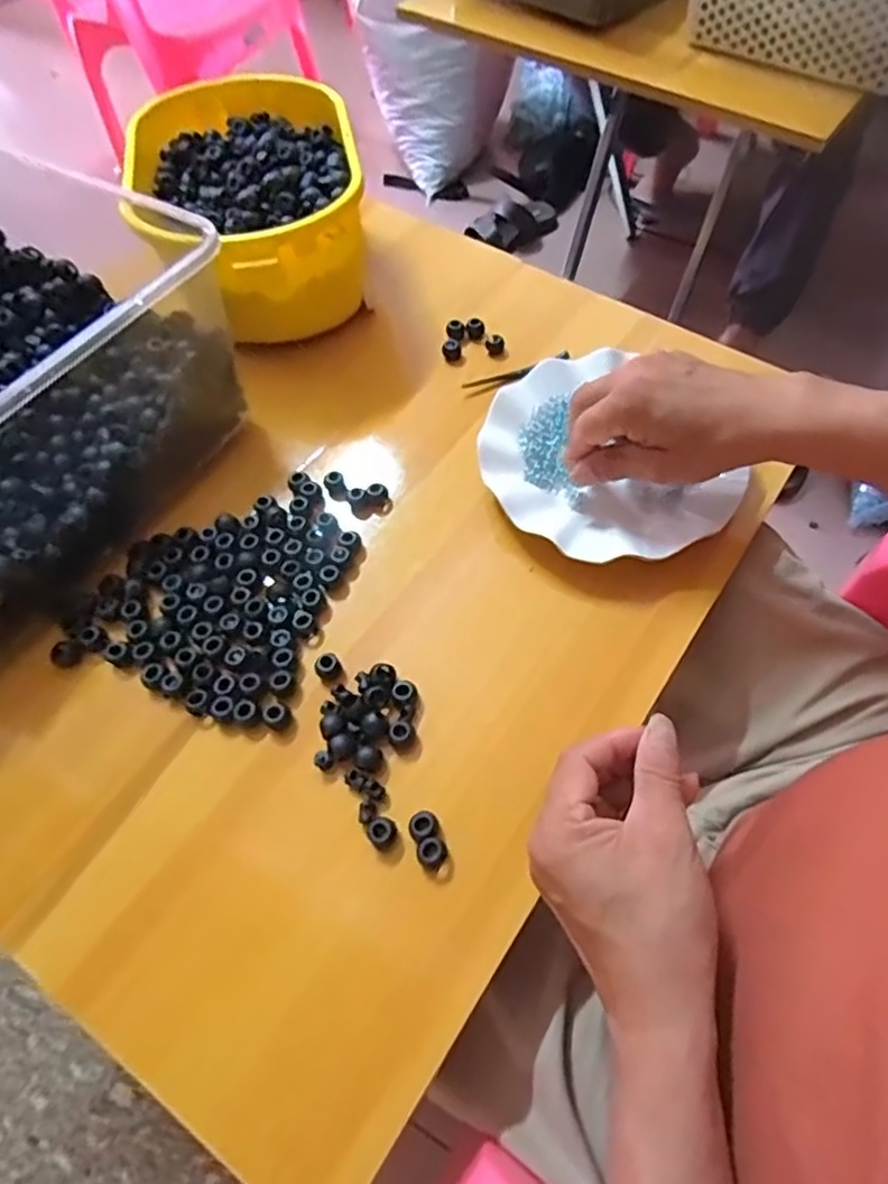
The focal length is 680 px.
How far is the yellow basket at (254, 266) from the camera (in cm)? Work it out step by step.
Edges: (243, 73), (243, 342)
Actual size: about 21.5 cm
Size in pixels = 342 - 73 = 269 px
Depth = focal length * actual size / size in pixels = 680 * 21.5 / 269 = 54.3 cm
